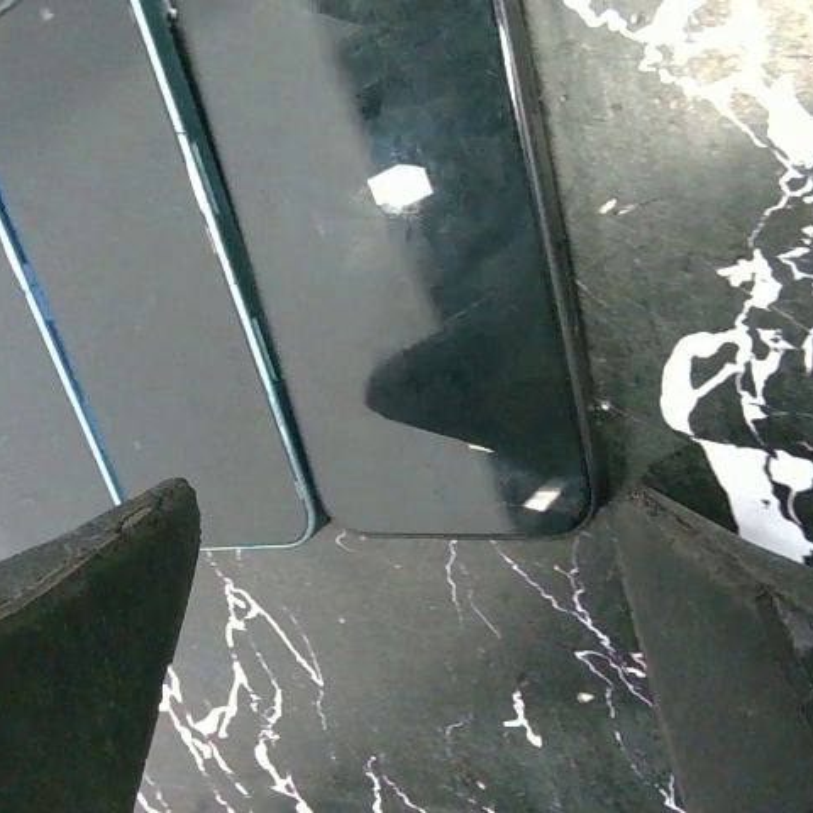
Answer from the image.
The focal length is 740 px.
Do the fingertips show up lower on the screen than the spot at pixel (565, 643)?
No.
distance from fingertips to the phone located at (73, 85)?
The fingertips are 12.9 centimeters from the phone located at (73, 85).
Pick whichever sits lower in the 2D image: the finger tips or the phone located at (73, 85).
In the 2D image, the finger tips appear lower than the phone located at (73, 85).
